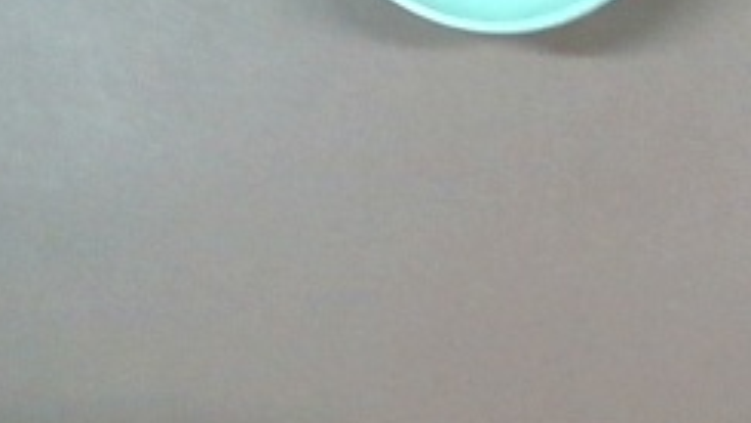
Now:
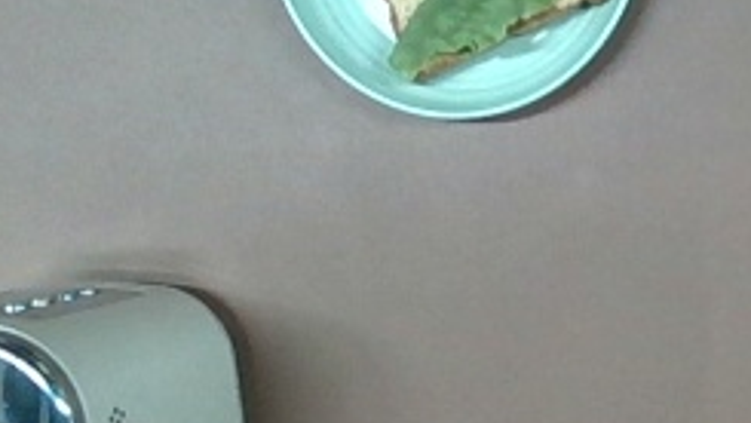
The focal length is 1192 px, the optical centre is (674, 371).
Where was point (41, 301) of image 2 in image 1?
out of view
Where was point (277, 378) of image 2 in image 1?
out of view
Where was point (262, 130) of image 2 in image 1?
out of view
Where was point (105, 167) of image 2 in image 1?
out of view
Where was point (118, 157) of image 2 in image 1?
out of view
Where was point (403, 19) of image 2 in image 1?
out of view
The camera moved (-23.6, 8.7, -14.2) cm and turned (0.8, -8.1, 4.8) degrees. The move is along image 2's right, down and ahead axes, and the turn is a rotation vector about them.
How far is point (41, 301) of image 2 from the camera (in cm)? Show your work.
Match in image 1: out of view, so can't triangulate
Estimated depth ≈ 59.5 cm
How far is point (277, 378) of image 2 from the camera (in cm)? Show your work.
Match in image 1: out of view, so can't triangulate
Estimated depth ≈ 69.4 cm
